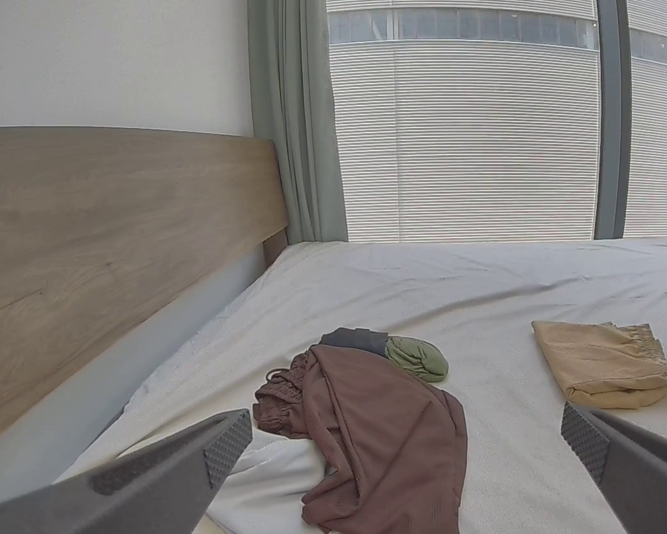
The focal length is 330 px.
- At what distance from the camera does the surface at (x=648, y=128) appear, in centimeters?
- The surface at (x=648, y=128) sits about 108.6 centimeters away.
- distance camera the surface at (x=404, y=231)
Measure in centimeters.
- 158.0 centimeters from the camera.
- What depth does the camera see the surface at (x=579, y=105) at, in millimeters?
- That's 1234 millimeters.
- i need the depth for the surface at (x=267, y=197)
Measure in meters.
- Estimated at 1.346 meters.
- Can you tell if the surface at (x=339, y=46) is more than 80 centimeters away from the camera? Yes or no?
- Yes.
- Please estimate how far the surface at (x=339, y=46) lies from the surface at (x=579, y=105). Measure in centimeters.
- Roughly 122.0 centimeters.
